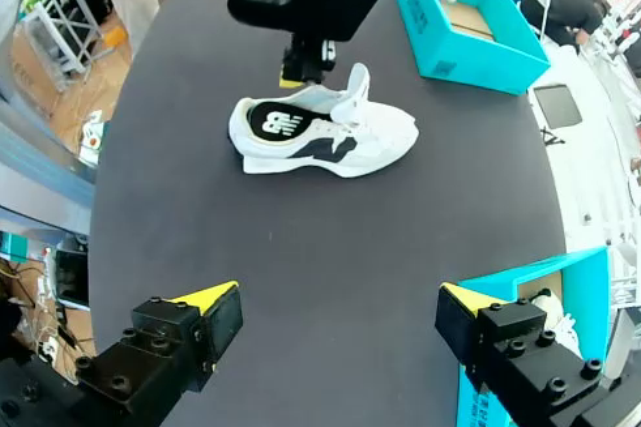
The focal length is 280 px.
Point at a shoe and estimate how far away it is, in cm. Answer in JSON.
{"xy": [340, 133], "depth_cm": 36.5}
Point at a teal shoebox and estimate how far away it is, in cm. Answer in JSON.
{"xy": [505, 63], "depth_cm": 46.1}
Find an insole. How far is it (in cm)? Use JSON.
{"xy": [276, 122], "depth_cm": 36.2}
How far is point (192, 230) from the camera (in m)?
0.375
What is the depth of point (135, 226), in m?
0.358
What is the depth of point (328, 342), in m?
0.358
